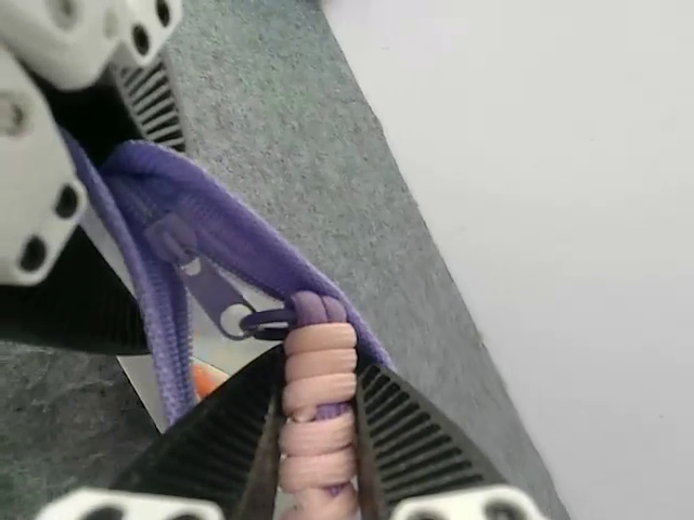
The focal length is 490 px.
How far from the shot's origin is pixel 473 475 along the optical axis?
0.254 ft

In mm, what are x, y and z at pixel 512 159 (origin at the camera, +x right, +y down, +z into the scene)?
(167, -108, 526)

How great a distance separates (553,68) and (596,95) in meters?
0.049

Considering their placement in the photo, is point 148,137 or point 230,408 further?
point 148,137

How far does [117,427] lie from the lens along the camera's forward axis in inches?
10.15

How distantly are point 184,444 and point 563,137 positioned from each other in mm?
494

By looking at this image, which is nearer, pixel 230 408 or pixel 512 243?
pixel 230 408

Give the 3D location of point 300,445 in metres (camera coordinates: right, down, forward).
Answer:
(-0.011, 0.035, 0.093)

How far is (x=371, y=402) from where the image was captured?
0.309 feet

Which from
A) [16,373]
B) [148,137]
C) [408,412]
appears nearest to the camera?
[408,412]

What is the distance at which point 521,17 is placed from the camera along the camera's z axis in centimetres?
47.9

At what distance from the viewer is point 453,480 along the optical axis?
0.077 meters

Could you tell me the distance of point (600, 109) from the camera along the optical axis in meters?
0.460

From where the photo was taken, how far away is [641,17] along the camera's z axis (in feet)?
1.363

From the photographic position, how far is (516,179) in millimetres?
529

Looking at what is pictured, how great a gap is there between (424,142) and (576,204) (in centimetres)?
18.4

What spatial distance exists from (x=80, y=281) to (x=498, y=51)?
1.639 ft
